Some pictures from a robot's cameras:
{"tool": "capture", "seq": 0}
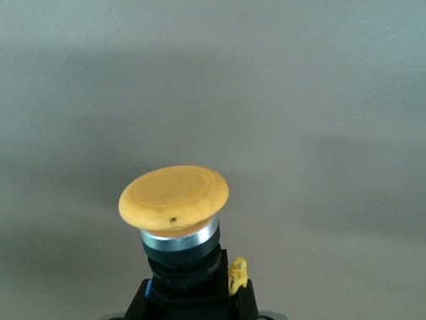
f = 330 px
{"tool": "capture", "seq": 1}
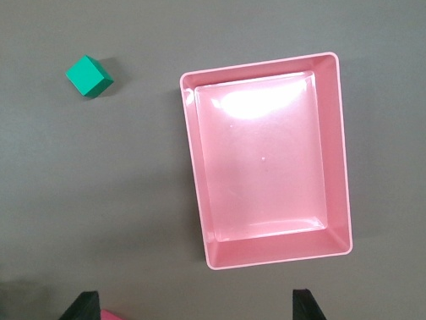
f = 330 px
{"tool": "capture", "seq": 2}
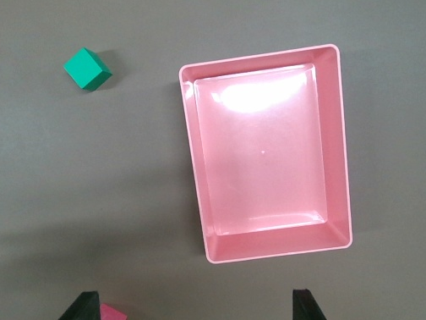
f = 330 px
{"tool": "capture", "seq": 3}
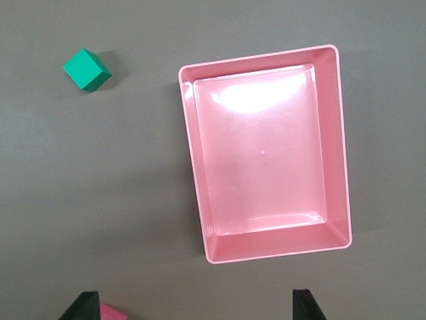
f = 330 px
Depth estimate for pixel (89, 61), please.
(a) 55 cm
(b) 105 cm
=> (a)
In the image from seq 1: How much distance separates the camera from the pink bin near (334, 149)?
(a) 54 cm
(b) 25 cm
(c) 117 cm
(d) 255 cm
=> (a)
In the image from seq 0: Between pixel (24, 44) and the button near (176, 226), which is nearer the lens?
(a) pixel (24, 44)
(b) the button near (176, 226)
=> (b)
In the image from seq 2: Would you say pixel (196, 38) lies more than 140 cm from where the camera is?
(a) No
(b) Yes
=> (a)
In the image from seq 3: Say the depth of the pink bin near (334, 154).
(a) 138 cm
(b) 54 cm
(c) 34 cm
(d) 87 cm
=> (b)
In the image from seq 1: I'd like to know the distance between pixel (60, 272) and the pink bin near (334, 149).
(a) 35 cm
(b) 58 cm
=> (b)
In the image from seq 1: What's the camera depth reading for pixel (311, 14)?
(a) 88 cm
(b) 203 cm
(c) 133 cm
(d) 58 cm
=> (d)
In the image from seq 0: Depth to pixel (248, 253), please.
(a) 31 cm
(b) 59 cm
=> (a)
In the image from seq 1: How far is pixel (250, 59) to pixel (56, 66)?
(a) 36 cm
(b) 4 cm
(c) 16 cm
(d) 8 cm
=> (a)
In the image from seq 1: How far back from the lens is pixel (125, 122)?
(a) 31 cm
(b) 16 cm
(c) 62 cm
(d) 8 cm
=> (c)
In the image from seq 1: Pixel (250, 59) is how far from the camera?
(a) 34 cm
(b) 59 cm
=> (b)
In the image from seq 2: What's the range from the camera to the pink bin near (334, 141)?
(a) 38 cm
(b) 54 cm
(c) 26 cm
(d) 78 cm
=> (b)
